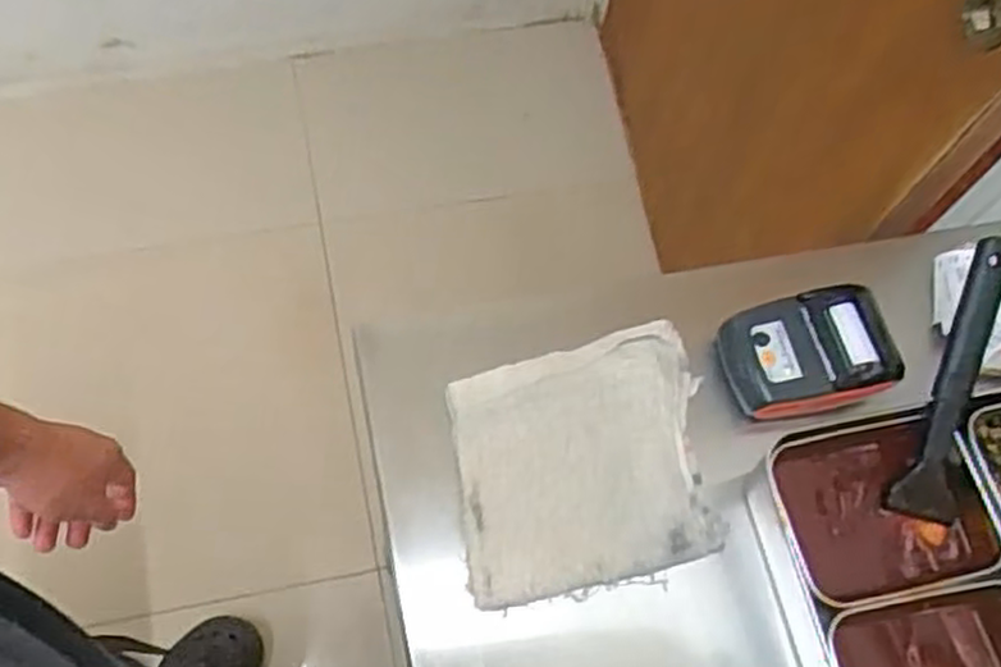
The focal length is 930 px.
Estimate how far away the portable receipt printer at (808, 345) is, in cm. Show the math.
Opposite edges: (721, 377), (889, 332)
True size ~ 12.0 cm
Size in the image = sqrt((889 - 721)**2 + (377 - 332)**2) = 174 px
Distance from the camera = focal length * true size / size in the image = 930 * 12.0 / 174 = 64.1 cm
